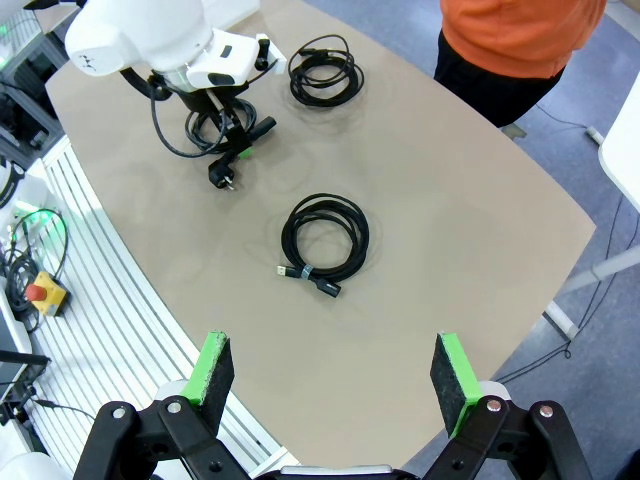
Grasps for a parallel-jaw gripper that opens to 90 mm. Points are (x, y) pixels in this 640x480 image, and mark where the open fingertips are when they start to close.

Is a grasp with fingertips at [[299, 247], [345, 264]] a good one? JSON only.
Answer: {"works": false, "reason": "too_narrow"}

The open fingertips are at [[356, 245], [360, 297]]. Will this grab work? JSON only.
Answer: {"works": false, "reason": "finger_hits_object"}

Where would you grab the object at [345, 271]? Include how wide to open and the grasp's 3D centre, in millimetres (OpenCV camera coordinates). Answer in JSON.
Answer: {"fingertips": [[341, 239], [374, 230]], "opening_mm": 50, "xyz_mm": [52, -18, 523]}

